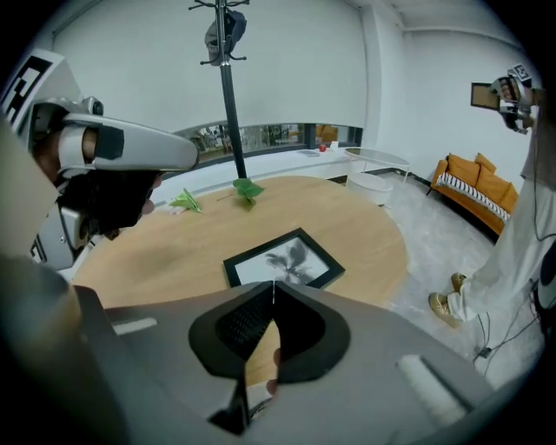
Input: Can you tell if the wooden table at pixel 157,253 is more than 20 centimeters away from the camera? Write 1 for yes and 0 for no.
Output: 1
